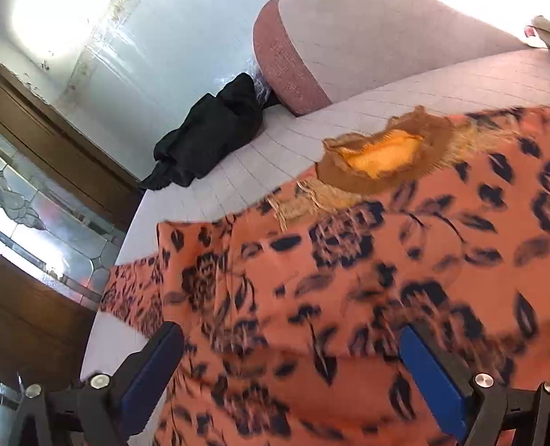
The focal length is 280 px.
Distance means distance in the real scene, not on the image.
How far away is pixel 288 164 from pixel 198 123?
0.240 meters

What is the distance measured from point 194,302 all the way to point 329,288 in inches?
6.70

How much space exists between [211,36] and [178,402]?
0.855 metres

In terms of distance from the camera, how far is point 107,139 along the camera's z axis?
3.310 ft

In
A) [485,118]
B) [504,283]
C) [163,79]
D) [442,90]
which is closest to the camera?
[504,283]

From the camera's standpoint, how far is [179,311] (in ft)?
0.936

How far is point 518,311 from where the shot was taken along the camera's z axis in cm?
10.7

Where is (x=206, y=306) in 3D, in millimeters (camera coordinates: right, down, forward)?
(-76, 91, 285)

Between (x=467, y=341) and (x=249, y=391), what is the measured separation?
171mm

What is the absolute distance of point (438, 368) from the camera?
0.222ft

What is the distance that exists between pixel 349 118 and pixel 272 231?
8.28 inches

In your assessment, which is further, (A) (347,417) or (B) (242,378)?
(B) (242,378)

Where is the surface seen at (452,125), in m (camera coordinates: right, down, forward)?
(0.173, -0.101, 0.219)

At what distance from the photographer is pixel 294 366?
7.55 inches

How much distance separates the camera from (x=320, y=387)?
6.64 inches

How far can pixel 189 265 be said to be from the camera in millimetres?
317

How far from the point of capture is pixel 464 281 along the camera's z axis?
13.9cm

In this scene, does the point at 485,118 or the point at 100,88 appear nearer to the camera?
the point at 485,118

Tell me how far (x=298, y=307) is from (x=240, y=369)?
81 mm

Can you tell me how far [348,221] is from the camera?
0.752ft

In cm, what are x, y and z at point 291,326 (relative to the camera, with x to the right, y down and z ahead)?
(1.2, 8.0, 20.0)

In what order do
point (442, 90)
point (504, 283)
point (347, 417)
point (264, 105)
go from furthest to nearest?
point (264, 105), point (442, 90), point (347, 417), point (504, 283)

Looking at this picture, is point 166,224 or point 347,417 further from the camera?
point 166,224
